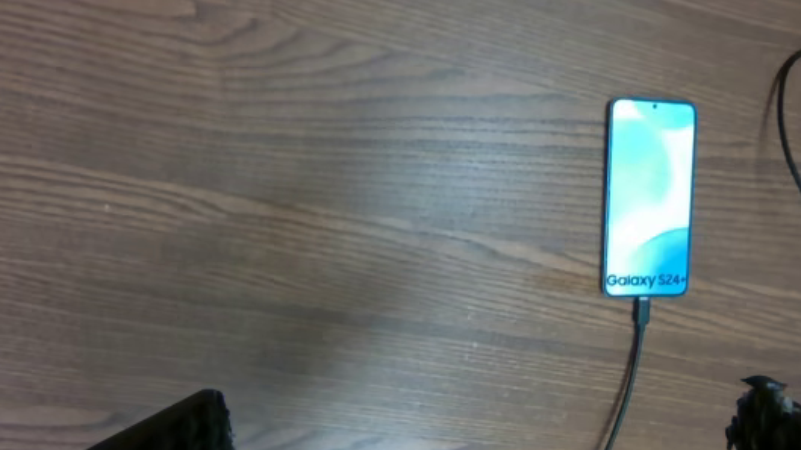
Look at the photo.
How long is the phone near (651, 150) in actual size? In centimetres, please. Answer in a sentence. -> That's around 15.8cm.
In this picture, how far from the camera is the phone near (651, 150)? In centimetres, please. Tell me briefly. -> Estimated at 39.2cm.
